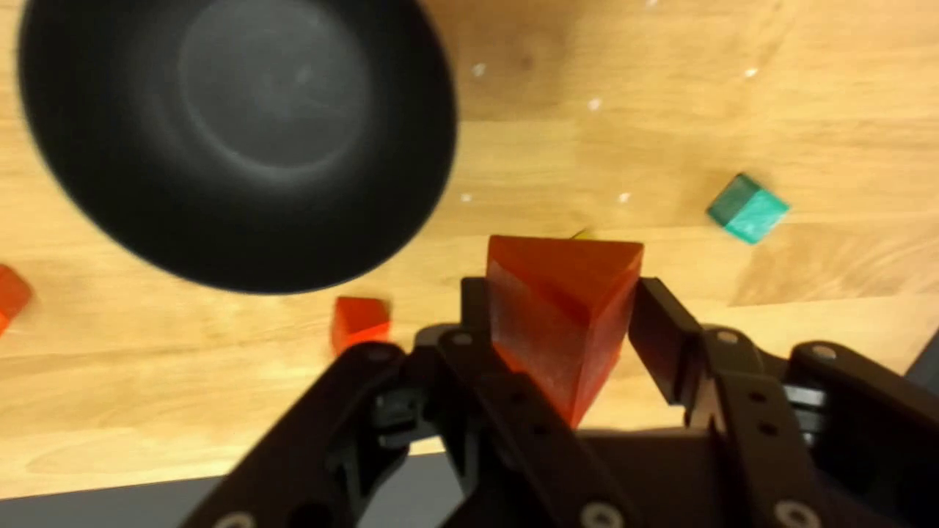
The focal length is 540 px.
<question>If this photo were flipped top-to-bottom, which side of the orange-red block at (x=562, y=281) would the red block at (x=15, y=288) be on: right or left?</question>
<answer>left</answer>
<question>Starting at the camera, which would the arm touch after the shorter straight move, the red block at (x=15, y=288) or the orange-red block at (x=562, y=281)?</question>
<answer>the orange-red block</answer>
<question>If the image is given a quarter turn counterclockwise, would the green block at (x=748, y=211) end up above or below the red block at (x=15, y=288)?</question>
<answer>above</answer>
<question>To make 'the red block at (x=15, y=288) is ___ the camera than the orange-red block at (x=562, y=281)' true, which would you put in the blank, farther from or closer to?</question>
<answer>farther from</answer>
